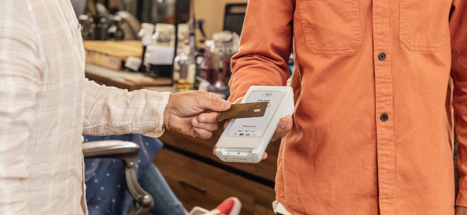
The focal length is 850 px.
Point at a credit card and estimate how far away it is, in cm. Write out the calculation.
Position in the image: (244, 111)
Edge pixels: (217, 116), (267, 106)
Size in the image = √((267 - 217)² + (116 - 106)²) = 51 px
True size ≈ 8.9 cm
Distance = focal length × true size / size in the image = 850 × 8.9 / 51 = 148.3 cm
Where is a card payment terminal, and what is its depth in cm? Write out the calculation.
Position in the image: (255, 128)
Edge pixels: (225, 161), (287, 86)
Size in the image = √((287 - 225)² + (161 - 86)²) = 97 px
True size ≈ 16.8 cm
Distance = focal length × true size / size in the image = 850 × 16.8 / 97 = 147.2 cm
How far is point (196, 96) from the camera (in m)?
1.597
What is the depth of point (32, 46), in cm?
121.2
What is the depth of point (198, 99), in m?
1.592
